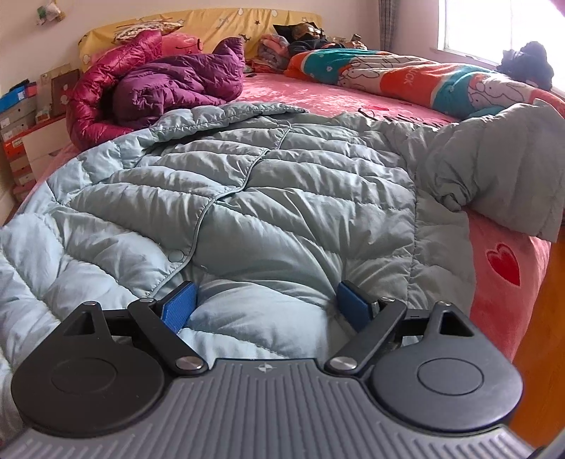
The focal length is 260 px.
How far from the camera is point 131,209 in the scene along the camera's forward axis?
0.19 m

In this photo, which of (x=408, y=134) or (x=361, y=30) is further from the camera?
(x=361, y=30)

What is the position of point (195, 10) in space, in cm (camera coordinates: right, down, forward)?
(-51.7, -154.1, 132.8)

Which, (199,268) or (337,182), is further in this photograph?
(337,182)

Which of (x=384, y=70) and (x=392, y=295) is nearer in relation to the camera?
(x=392, y=295)

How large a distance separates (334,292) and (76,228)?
0.654 feet

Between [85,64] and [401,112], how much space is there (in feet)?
5.93

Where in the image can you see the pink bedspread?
[501, 293]

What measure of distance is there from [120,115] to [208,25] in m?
1.60

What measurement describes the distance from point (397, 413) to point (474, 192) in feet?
0.77

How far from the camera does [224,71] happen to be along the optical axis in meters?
0.54

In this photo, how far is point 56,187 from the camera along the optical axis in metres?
0.21

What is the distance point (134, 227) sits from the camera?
17.7 centimetres

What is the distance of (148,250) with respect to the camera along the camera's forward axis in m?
0.16

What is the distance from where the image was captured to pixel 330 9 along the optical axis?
1.71m

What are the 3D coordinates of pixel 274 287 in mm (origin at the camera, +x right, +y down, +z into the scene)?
(4, 34, 146)

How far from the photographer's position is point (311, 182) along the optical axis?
0.691 feet

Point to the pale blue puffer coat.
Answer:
(283, 198)

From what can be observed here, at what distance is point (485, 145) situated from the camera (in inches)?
6.59
